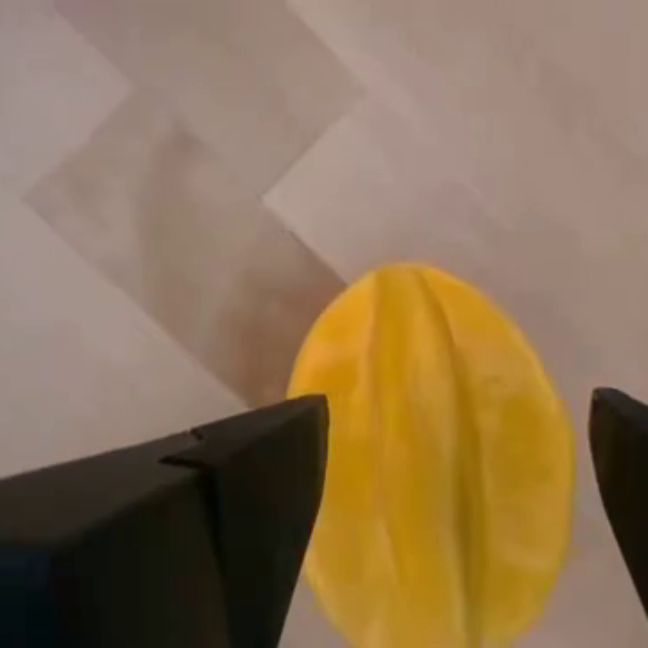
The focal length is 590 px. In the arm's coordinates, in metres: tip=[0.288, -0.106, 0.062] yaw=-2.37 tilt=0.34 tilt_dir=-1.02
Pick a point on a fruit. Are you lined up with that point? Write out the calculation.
Fruit: at (427, 486)
Spot straight below the gripper: (440, 410)
Offset right in the image ≈ -0.003 m
Offset up in the image ≈ -0.016 m
Image right, in the arm's axes = (cos(yaw), sin(yaw)) = (cos(-2.37), sin(-2.37)) = (-0.717, -0.697)
Image up, in the arm's axes = (-sin(yaw), cos(yaw)) = (0.697, -0.717)
Move = offset right × image right + offset up × image up = -0.003 × (-0.717, -0.697) + (-0.016) × (0.697, -0.717) = (-0.009, 0.014) m
Target = tip + move = (0.288, -0.106) + (-0.009, 0.014) = (0.279, -0.092) m
Distance to move = √((-0.009)² + 0.014²) = 0.017 m
Lined up (within 0.02 m)? 0.017 < 0.02, so yes
